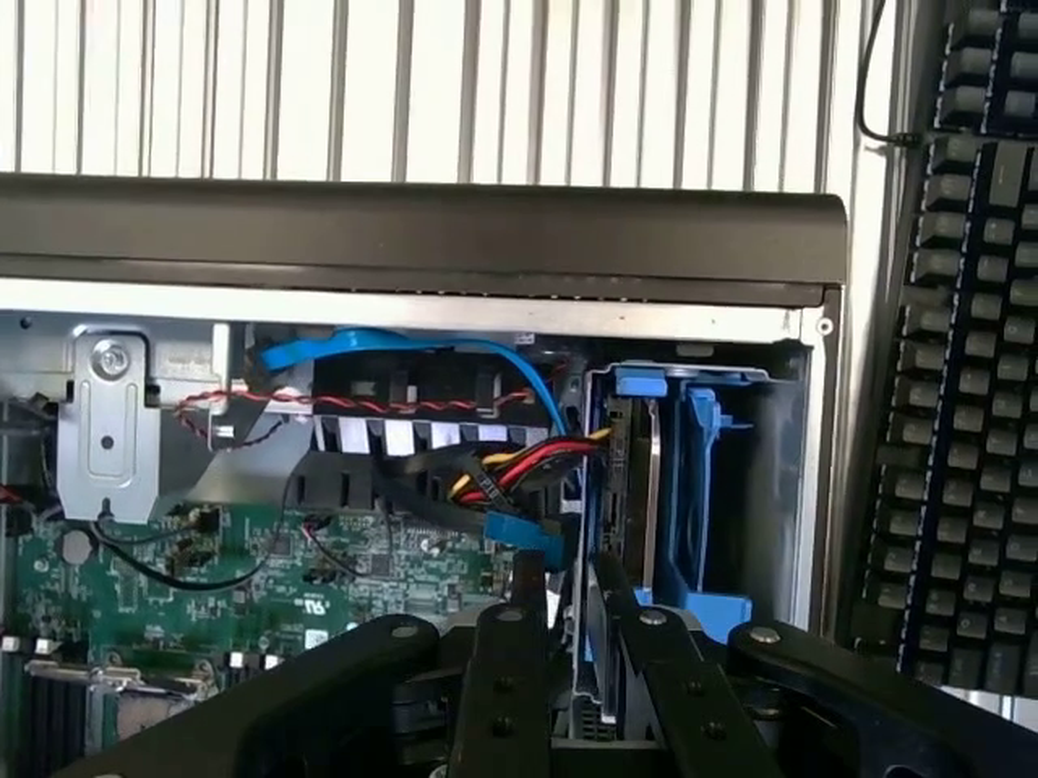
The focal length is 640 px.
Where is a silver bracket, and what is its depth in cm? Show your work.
Pixel: (107, 428)
Opposite edges: (108, 334), (108, 516)
Size in pixels = 516 - 334 = 182 px
Physical size ≈ 8.3 cm
Distance = focal length · physical size / size in pixels = 640 · 8.3 / 182 = 29.2 cm
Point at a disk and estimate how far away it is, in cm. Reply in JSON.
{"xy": [631, 488], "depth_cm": 22.0}
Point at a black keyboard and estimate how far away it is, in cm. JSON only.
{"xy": [957, 324], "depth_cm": 32.6}
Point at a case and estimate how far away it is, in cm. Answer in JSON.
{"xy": [424, 227], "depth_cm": 20.2}
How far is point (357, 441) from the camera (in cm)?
28.2
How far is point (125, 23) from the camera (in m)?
0.39
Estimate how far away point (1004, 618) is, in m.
0.33
